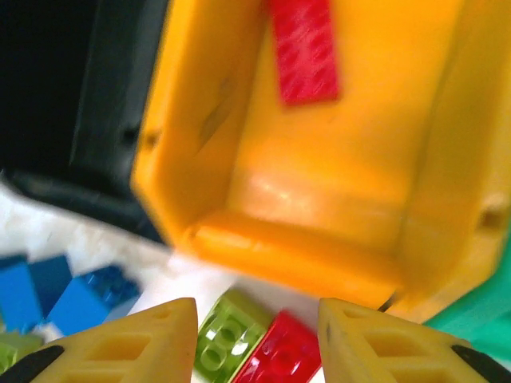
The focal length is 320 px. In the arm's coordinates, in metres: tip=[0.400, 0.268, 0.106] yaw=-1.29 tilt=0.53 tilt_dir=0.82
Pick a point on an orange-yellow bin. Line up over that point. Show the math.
Orange-yellow bin: at (319, 199)
Going straight down, the gripper lands at: (289, 272)
Gap right in the image ≈ 0.011 m
Gap up in the image ≈ 0.033 m
Image right, in the arm's axes = (cos(yaw), sin(yaw)) = (cos(-1.29), sin(-1.29)) = (0.277, -0.961)
Image up, in the arm's axes = (-sin(yaw), cos(yaw)) = (0.961, 0.277)
Move = gap right * image right + gap up * image up = 0.011 * (0.277, -0.961) + 0.033 * (0.961, 0.277) = (0.035, -0.001) m
Goal = tip + move = (0.400, 0.268) + (0.035, -0.001) = (0.435, 0.267) m
Distance to move = sqrt(0.035^2 + (-0.001)^2) = 0.035 m
Lined up before the move (within 0.02 m)? 0.035 >= 0.02, so no
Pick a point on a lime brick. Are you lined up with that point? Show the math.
Lime brick: at (227, 335)
Going straight down, the gripper lands at: (289, 272)
Gap right in the image ≈ -0.038 m
Gap up in the image ≈ -0.042 m
Image right, in the arm's axes = (cos(yaw), sin(yaw)) = (cos(-1.29), sin(-1.29)) = (0.277, -0.961)
Image up, in the arm's axes = (-sin(yaw), cos(yaw)) = (0.961, 0.277)
Move = gap right * image right + gap up * image up = -0.038 * (0.277, -0.961) + (-0.042) * (0.961, 0.277) = (-0.051, 0.025) m
Goal = tip + move = (0.400, 0.268) + (-0.051, 0.025) = (0.349, 0.293) m
Distance to move = sqrt((-0.051)^2 + 0.025^2) = 0.057 m
Lined up (within 0.02 m)? 0.057 >= 0.02, so no
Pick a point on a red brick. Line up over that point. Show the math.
Red brick: at (302, 52)
Going straight down, the gripper lands at: (289, 272)
Gap right in the image ≈ 0.004 m
Gap up in the image ≈ 0.108 m
Image right, in the arm's axes = (cos(yaw), sin(yaw)) = (cos(-1.29), sin(-1.29)) = (0.277, -0.961)
Image up, in the arm's axes = (-sin(yaw), cos(yaw)) = (0.961, 0.277)
Move = gap right * image right + gap up * image up = 0.004 * (0.277, -0.961) + 0.108 * (0.961, 0.277) = (0.105, 0.026) m
Goal = tip + move = (0.400, 0.268) + (0.105, 0.026) = (0.505, 0.294) m
Distance to move = sqrt(0.105^2 + 0.026^2) = 0.108 m
Lined up before the move (within 0.02 m)? 0.108 >= 0.02, so no
